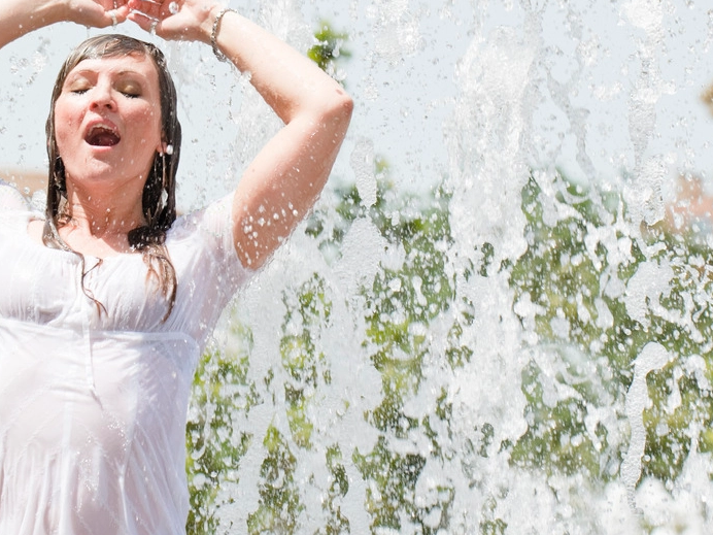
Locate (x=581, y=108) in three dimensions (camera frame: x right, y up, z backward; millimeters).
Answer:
(801, 565, -6331)

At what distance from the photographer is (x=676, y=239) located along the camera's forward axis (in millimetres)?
9269

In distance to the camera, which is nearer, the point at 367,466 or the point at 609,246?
the point at 367,466

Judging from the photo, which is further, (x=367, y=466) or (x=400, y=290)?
(x=400, y=290)

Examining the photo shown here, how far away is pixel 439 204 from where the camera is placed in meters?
6.91

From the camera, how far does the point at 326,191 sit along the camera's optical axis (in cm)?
649

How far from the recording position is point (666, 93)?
628cm

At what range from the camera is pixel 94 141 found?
244cm

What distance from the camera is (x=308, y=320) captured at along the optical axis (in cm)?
599

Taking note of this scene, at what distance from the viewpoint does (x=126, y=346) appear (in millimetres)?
2302

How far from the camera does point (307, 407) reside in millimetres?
6262

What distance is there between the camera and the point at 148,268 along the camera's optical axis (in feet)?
7.69

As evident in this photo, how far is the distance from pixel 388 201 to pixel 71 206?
4842mm

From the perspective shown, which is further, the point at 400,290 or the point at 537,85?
the point at 400,290

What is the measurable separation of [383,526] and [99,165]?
413 centimetres

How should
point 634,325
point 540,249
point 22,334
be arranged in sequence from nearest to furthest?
point 22,334
point 540,249
point 634,325

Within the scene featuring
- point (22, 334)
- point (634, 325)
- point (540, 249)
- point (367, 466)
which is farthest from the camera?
point (634, 325)

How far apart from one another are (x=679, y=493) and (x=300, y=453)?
404 cm

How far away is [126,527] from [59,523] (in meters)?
0.08

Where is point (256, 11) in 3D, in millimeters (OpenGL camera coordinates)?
(-346, 882, -6164)

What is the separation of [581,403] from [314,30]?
84.0 inches

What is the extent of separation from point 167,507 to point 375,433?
3.72 meters

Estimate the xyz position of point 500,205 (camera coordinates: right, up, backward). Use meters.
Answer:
(0.52, 0.22, -6.47)
